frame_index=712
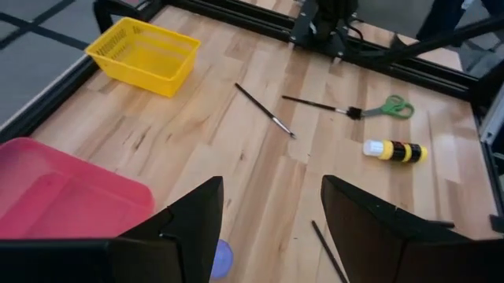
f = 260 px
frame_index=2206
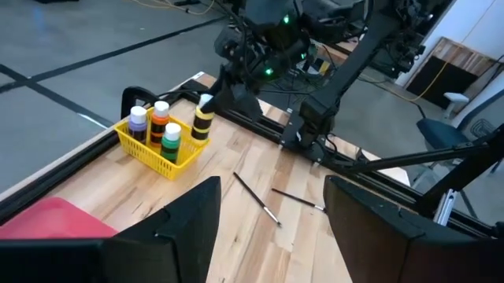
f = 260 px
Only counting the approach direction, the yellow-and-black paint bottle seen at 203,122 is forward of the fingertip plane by 34.9 cm.
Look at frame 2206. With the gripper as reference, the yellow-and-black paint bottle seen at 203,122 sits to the left.
